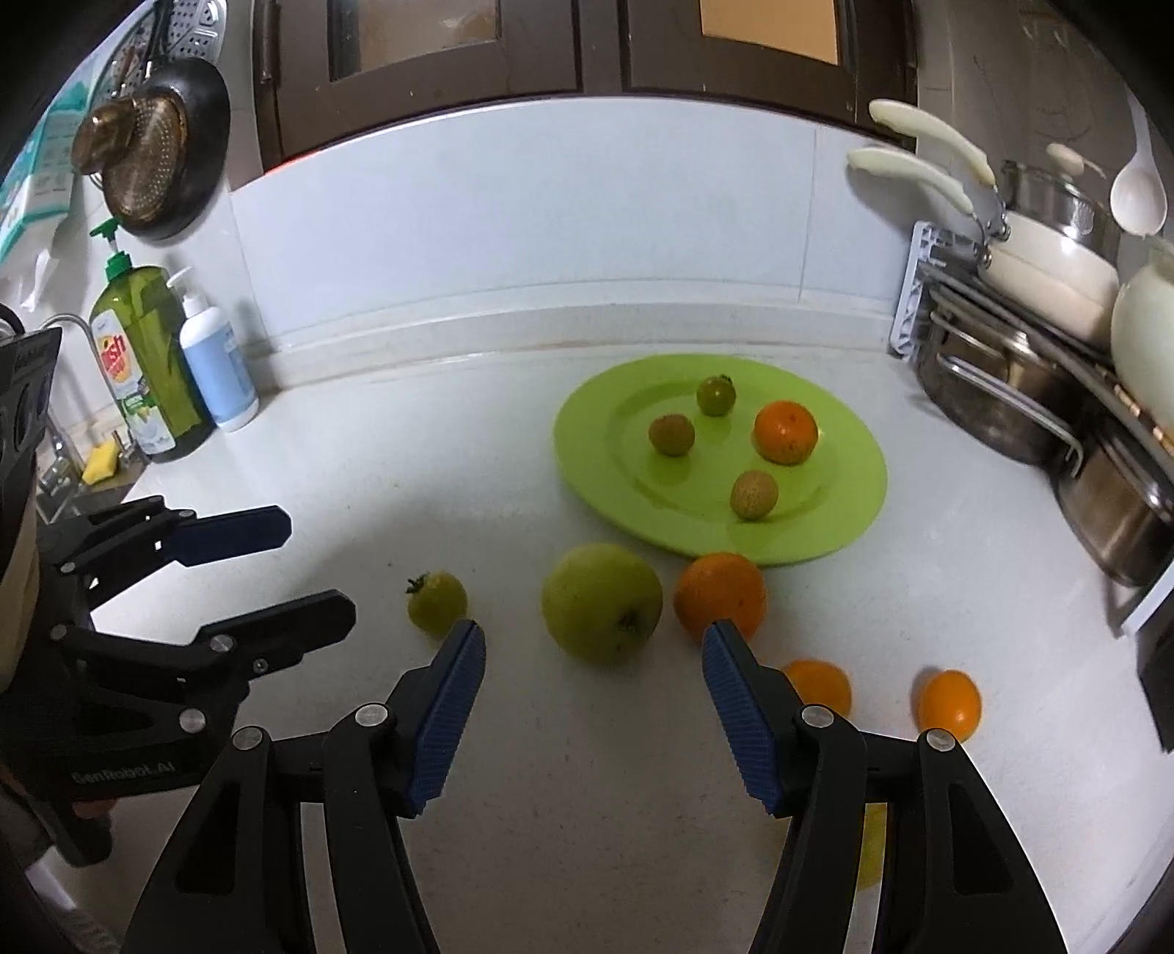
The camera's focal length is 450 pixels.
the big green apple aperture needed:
4.8 centimetres.
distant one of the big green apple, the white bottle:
The white bottle.
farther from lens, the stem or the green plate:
The green plate.
